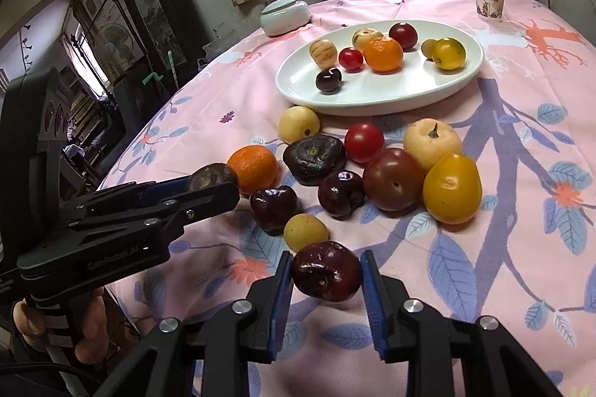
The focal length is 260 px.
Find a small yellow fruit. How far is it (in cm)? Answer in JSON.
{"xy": [305, 231], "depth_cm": 15.6}
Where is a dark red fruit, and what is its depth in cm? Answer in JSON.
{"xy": [326, 276], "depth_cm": 11.1}
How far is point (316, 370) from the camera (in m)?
0.103
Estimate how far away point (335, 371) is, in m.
0.101
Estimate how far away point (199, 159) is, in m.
0.287
